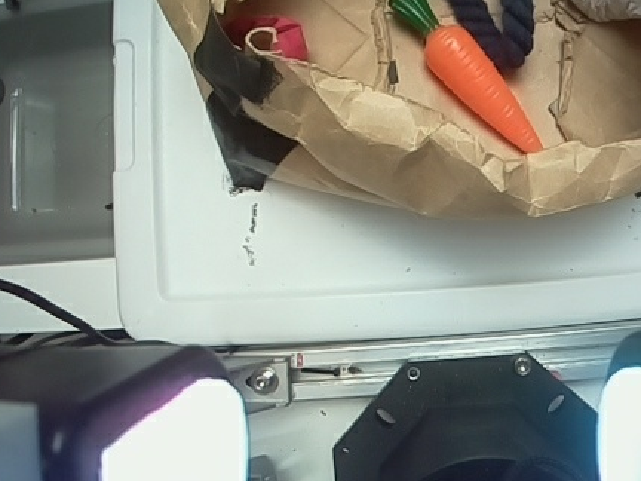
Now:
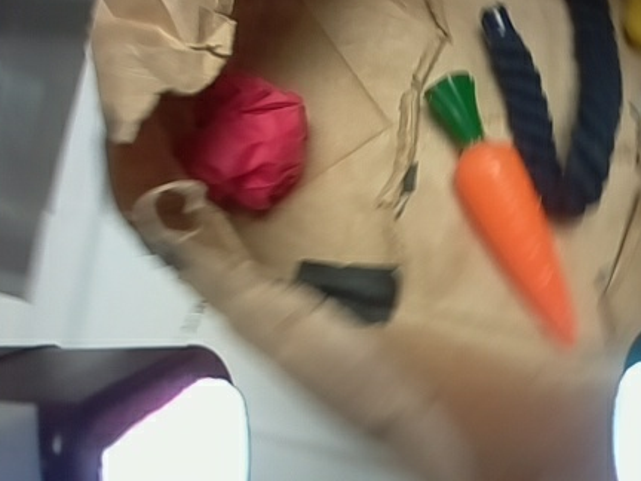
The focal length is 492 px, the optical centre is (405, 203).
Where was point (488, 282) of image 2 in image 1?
[469, 133]
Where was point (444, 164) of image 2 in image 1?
[415, 55]
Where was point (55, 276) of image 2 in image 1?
[129, 219]
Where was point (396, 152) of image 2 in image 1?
[377, 54]
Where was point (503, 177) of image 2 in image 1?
[460, 48]
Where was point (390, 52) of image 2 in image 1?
out of view
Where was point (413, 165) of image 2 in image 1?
[392, 61]
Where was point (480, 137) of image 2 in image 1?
[436, 25]
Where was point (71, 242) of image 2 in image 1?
[137, 189]
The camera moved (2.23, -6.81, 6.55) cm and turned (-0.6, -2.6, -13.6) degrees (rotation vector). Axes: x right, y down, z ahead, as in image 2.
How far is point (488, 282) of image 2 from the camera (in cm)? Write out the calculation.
Same point in image 1: (469, 133)
Lens distortion: small
Without the rotation = (469, 133) rotated by (0.6, 2.6, 13.6) degrees = (507, 147)
Parallax in y = 147 - 282 = -135 px
Pixels from centre = 147 - 203 = -56 px
Depth = (focal length * move down - pixels from centre * move ahead) / parallax = (492 * (-6.81) - (-56) * 6.55) / (-135) = (-3350.52 - (-366.8)) / (-135) = -2983.72 / (-135) = 22.1 cm
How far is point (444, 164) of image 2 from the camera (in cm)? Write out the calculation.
Same point in image 1: (415, 55)
Lens distortion: small
Without the rotation = (415, 55) rotated by (0.6, 2.6, 13.6) degrees = (473, 58)
Parallax in y = 58 - 164 = -106 px
Pixels from centre = 58 - 203 = -145 px
Depth = (focal length * move down - pixels from centre * move ahead) / parallax = (492 * (-6.81) - (-145) * 6.55) / (-106) = (-3350.52 - (-949.75)) / (-106) = -2400.77 / (-106) = 22.6 cm
